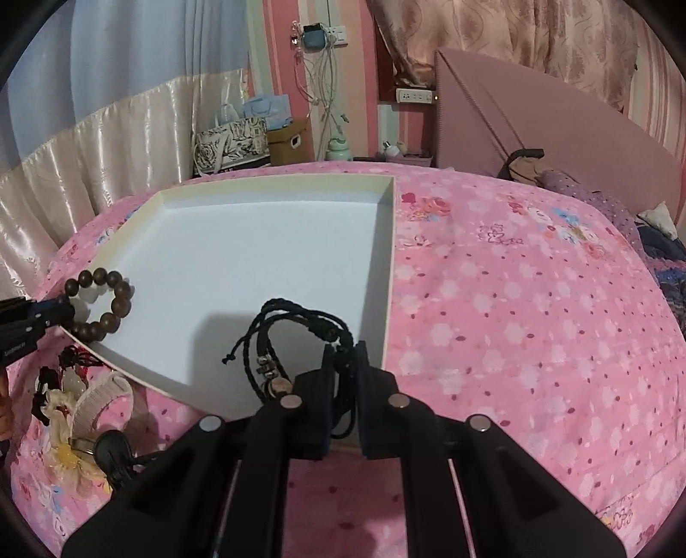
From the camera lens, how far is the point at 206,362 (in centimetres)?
15.4

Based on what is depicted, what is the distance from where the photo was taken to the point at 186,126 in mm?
523

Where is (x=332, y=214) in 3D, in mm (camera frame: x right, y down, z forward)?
(-11, -68, 261)

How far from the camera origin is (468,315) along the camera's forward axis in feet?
0.535

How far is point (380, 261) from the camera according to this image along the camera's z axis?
0.682ft

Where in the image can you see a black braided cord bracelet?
(296, 326)

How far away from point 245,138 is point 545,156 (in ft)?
3.782

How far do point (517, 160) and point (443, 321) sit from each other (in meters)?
1.012

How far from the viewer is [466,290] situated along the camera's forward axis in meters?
0.177

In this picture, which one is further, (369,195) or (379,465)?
(369,195)

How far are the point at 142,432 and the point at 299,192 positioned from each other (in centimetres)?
26.8

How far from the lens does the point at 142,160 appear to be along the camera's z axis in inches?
19.50

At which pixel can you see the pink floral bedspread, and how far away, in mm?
(515,301), 164 mm

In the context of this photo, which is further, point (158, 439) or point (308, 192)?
point (308, 192)

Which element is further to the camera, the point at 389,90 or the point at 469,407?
the point at 389,90

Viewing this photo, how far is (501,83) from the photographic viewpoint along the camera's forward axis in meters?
0.651

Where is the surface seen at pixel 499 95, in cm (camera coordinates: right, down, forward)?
(59.5, -71.3, 68.2)

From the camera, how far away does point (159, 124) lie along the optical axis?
1.549 ft

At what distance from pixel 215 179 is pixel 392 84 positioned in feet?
2.838
